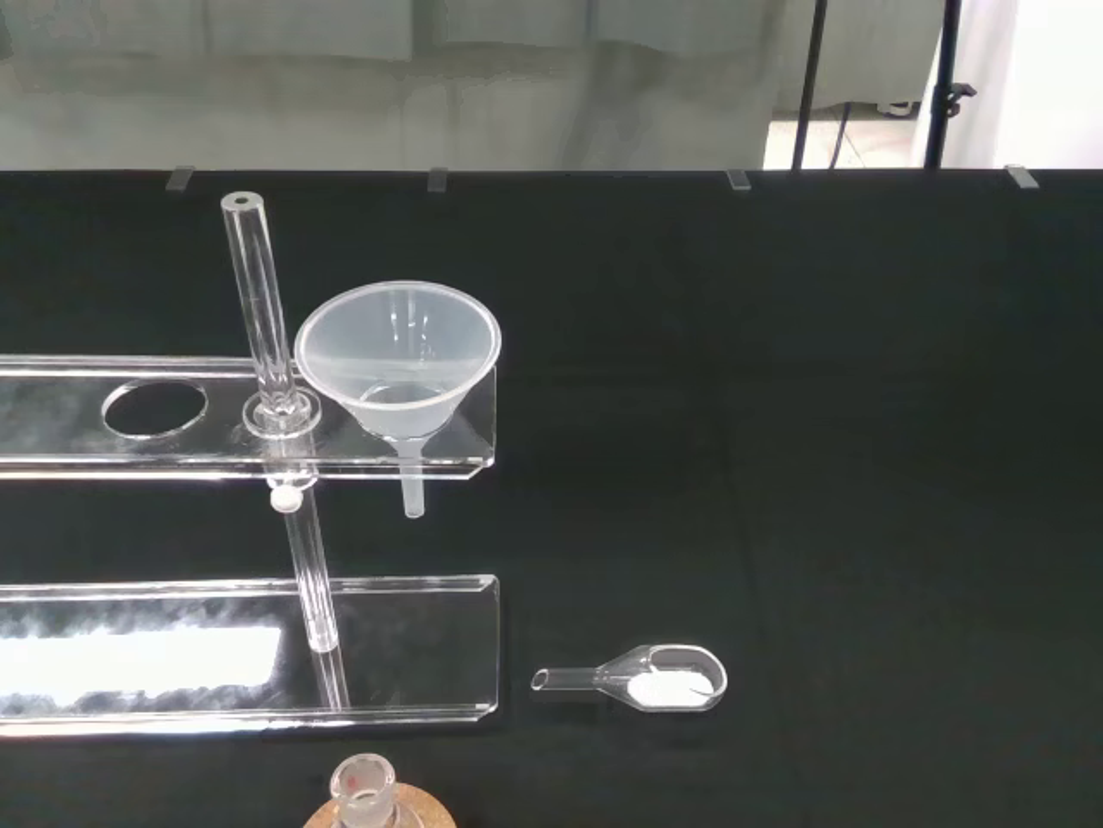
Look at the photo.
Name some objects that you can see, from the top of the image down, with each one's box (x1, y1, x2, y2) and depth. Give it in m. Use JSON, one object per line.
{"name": "black metal stand", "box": [924, 0, 975, 169], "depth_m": 1.259}
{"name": "clear glass tube", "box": [221, 193, 338, 652], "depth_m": 0.483}
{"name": "clear acrylic rack", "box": [0, 193, 500, 737], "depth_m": 0.600}
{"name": "clear plastic funnel", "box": [295, 281, 502, 518], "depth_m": 0.497}
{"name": "glass weighing scoop", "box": [531, 643, 727, 712], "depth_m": 0.585}

